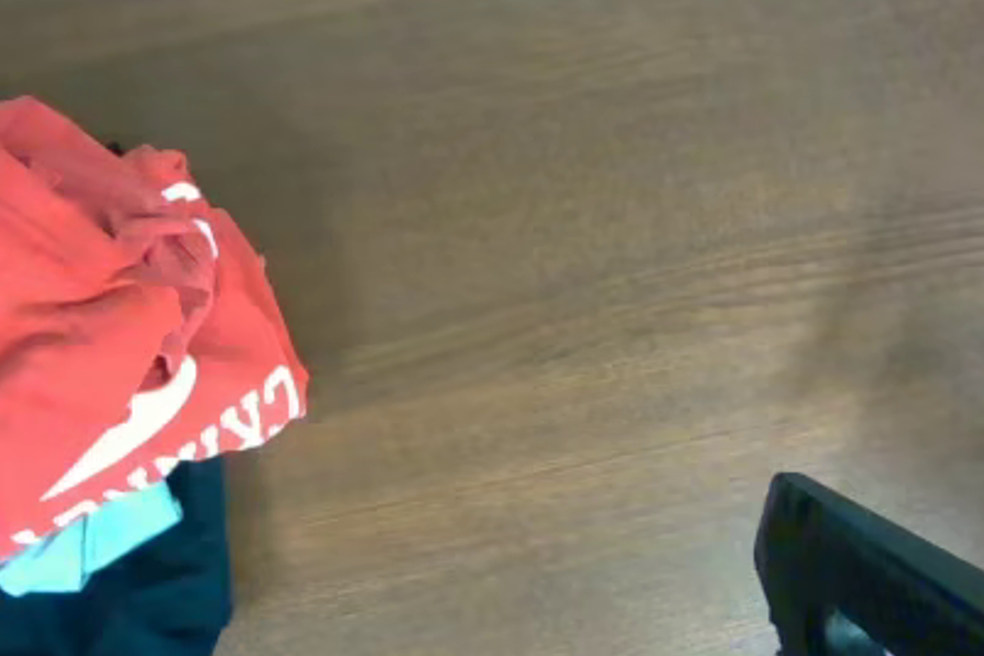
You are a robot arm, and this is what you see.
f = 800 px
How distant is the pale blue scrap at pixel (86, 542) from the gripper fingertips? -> 14.4 inches
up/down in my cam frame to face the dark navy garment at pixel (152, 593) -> down
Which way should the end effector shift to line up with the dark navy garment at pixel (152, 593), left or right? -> left
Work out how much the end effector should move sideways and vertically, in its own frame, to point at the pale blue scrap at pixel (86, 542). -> left: 5.9 inches, then down: 9.7 inches
